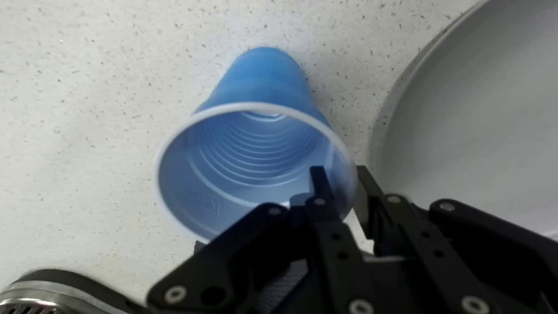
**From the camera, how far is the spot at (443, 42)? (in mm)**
About 214 mm.

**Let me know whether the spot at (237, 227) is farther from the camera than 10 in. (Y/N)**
N

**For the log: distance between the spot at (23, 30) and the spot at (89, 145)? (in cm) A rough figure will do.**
Straight line: 10 cm.

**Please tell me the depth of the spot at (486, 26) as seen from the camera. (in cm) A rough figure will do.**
Looks like 21 cm.

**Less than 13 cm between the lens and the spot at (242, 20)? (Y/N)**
N

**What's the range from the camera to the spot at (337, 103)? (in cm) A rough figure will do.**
I'd say 25 cm.

